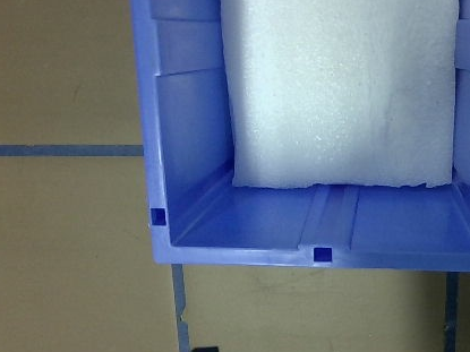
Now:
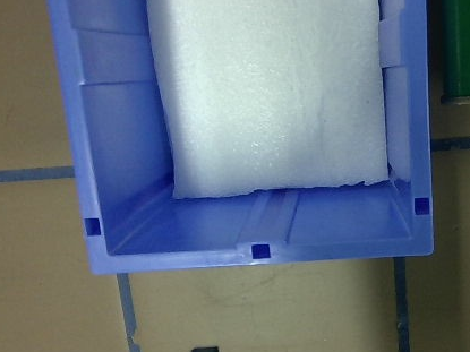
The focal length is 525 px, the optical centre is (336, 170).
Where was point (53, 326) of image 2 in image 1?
[108, 297]
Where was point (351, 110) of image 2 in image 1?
[420, 110]
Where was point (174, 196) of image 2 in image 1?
[234, 183]
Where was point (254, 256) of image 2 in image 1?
[315, 258]
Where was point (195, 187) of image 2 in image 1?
[255, 176]
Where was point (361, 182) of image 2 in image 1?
[423, 184]
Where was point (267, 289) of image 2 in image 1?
[317, 280]
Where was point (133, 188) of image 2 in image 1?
[197, 177]
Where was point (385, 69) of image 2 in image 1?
[460, 70]
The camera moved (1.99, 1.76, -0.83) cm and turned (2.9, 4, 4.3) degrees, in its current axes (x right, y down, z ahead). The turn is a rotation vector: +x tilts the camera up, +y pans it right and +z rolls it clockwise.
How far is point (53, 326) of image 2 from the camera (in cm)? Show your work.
Match in image 1: (108, 297)
Lens distortion: small
Without the rotation = (108, 297) rotated by (-2.9, -4, -4.3) degrees = (71, 349)
Shift in y = 349 - 326 = 23 px
Pixels from centre = 349 - 170 = 179 px
Depth = (focal length · move down - pixels from centre · move ahead) / shift = (525 · 1.76 - 179 · (-0.83)) / 23 = (924 - (-148.57)) / 23 = 1072.57 / 23 = 46.6 cm
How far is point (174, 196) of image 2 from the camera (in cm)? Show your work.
Match in image 1: (234, 183)
Lens distortion: small
Without the rotation = (234, 183) rotated by (-2.9, -4, -4.3) degrees = (197, 219)
Shift in x = 197 - 174 = 23 px
Pixels from centre = 197 - 336 = -139 px
Depth = (focal length · move right - pixels from centre · move ahead) / shift = (525 · 1.99 - (-139) · (-0.83)) / 23 = (1044.75 - 115.37) / 23 = 929.38 / 23 = 40.4 cm
